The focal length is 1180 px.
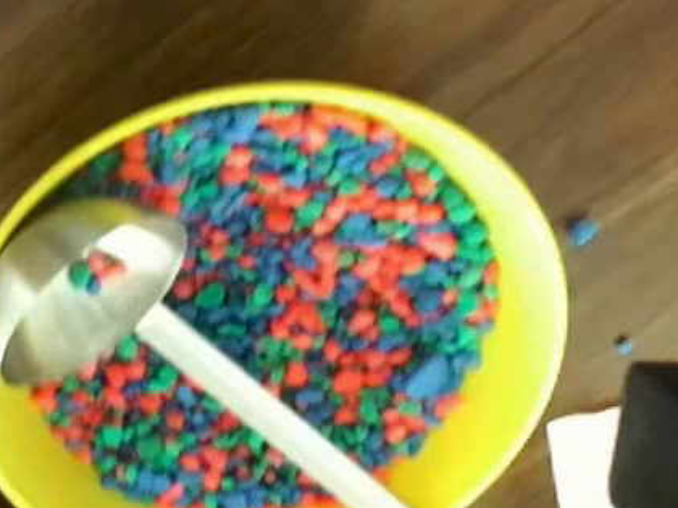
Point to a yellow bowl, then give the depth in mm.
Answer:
(523, 374), 381 mm

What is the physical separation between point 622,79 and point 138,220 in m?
0.166

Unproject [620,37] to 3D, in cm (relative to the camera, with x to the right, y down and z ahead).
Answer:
(8.3, -6.7, 39.6)

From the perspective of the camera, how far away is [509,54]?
0.391 meters

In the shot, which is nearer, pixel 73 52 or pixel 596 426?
pixel 73 52

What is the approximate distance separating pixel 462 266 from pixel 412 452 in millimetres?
66

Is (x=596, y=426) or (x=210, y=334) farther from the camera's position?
(x=596, y=426)

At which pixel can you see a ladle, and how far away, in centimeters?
(273,416), 36.5 centimeters

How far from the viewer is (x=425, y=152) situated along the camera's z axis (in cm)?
36.5

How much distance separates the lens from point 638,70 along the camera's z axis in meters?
0.403

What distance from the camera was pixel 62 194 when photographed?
1.146ft

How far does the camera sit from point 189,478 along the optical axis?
0.385m

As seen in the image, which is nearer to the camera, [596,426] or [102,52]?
[102,52]

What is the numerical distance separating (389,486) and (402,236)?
0.282ft

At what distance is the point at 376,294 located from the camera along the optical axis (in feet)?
1.282

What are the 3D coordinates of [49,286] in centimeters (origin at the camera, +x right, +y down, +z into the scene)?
(-8.0, 0.9, 32.3)

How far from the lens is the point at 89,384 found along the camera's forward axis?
0.375 meters

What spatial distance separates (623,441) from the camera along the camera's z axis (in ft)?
0.559

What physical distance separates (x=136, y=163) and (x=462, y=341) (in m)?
0.118
